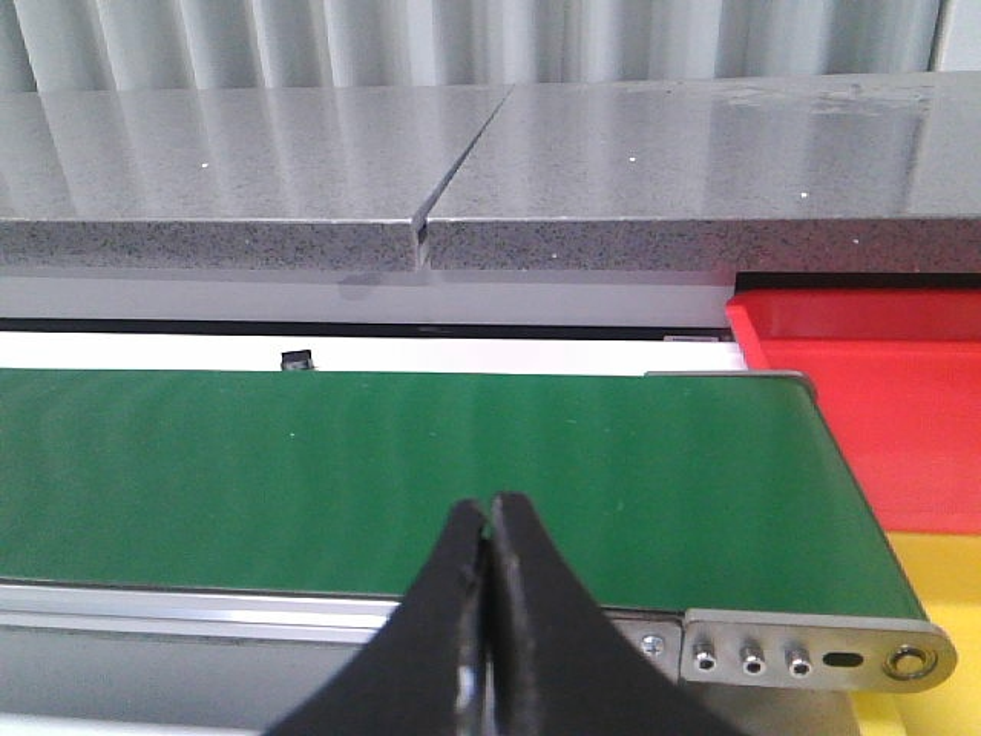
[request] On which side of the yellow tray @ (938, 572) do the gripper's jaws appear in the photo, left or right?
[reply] left
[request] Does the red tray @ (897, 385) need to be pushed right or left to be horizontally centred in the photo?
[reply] left
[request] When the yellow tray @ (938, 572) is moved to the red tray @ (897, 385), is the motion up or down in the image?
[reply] up
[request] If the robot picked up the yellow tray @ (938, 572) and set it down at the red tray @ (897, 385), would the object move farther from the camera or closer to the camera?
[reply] farther
